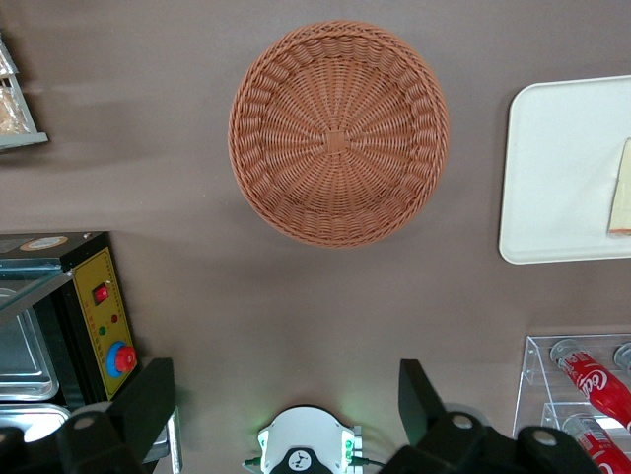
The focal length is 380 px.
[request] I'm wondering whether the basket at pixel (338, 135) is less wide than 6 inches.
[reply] no
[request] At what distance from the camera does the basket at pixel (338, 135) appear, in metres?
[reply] 0.542 metres
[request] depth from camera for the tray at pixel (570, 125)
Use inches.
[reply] 21.1 inches
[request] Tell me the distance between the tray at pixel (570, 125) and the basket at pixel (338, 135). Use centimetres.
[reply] 32.6 centimetres
